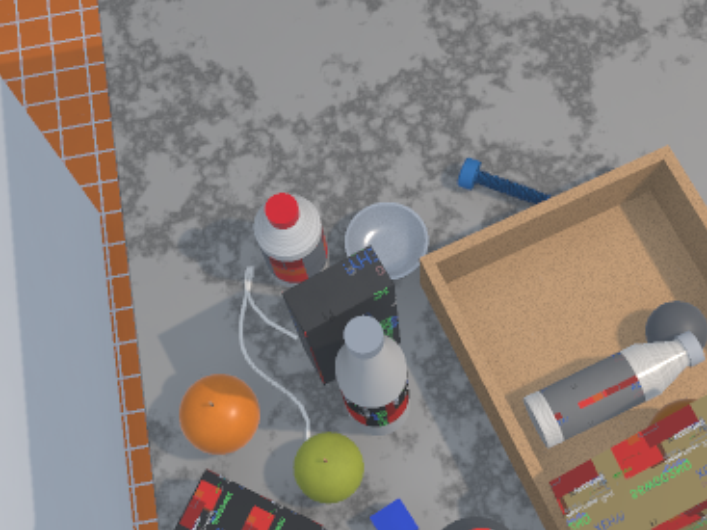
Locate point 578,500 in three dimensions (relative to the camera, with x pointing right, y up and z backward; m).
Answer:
(0.183, -0.191, -0.918)

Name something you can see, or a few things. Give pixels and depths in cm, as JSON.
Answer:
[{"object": "box", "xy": [338, 305], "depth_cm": 93.4}, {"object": "bottle", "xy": [291, 238], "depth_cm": 103.3}]

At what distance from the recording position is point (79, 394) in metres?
1.593

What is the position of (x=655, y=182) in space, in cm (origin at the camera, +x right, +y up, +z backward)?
(29.6, 8.1, -110.9)

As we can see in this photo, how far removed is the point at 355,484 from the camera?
101.6 centimetres

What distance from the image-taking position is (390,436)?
1069mm

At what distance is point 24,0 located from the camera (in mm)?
2101

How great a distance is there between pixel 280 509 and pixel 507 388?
24.6 centimetres

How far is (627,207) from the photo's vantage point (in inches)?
44.43

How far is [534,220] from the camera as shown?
3.480 feet

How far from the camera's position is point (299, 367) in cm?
109.9

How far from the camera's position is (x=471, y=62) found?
120.1 cm
